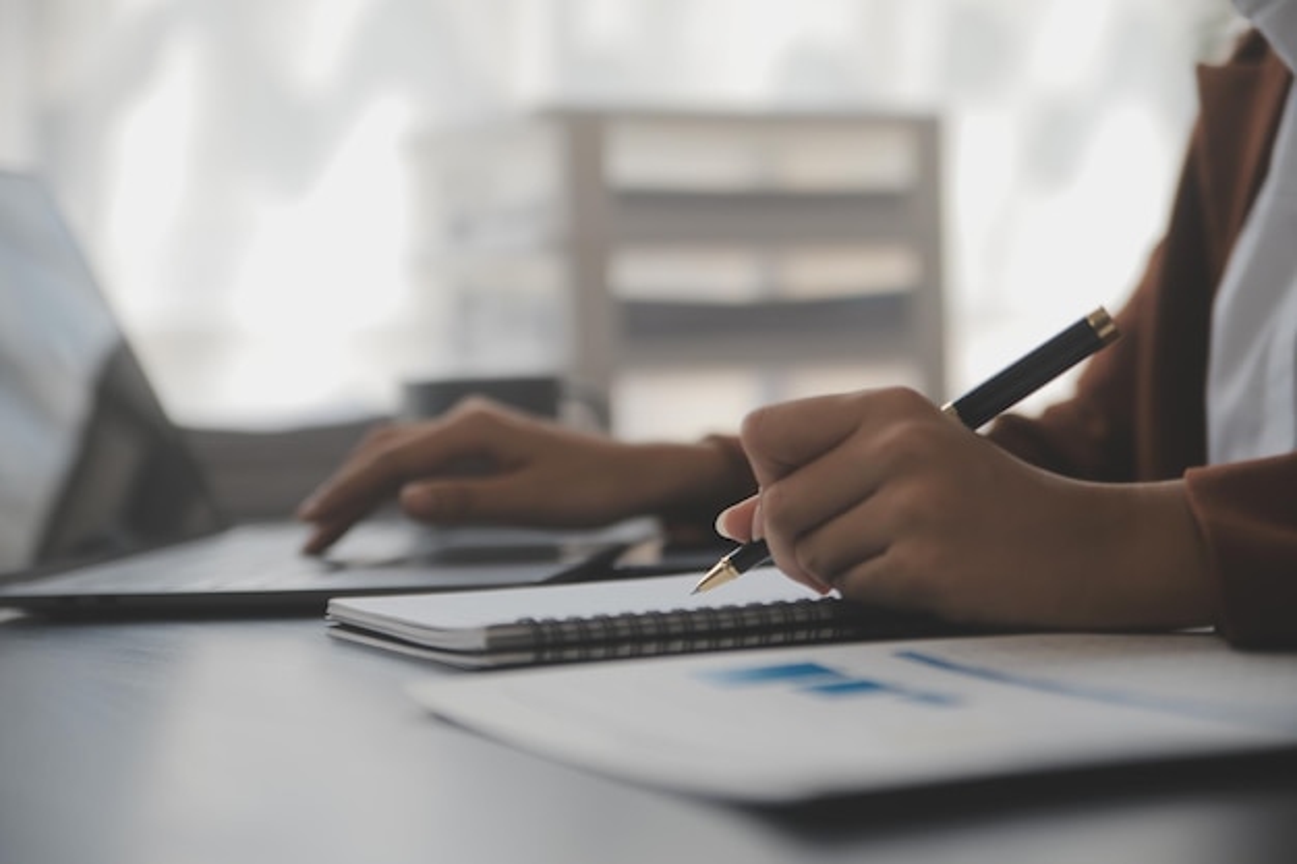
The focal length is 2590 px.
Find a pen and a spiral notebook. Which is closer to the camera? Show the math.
Pen: at (968, 411), depth ≈ 77.2 cm
Spiral notebook: at (614, 618), depth ≈ 68.4 cm
Compare the depths: 68.4 < 77.2
Answer: spiral notebook
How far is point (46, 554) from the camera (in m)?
0.983
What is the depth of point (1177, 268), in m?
1.131
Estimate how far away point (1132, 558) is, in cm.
71.9
